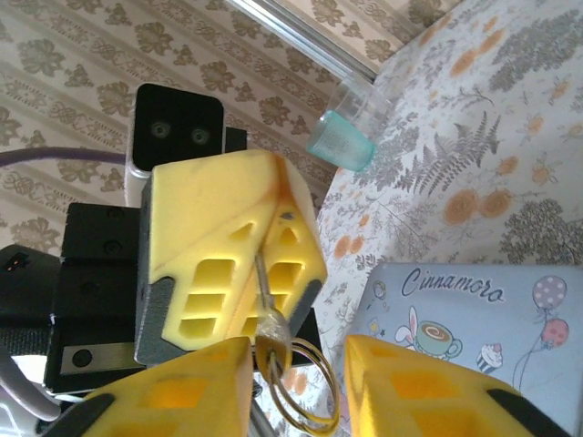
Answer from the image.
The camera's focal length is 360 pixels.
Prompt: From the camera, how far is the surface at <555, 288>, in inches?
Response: 6.6 in

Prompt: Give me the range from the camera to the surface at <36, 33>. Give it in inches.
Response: 24.2 in

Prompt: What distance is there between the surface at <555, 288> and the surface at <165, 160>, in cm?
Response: 19.3 cm

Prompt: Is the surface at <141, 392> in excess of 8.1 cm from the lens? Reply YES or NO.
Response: NO

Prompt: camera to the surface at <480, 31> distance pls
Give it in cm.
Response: 47.6 cm

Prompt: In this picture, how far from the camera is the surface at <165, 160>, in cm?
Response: 16.1 cm

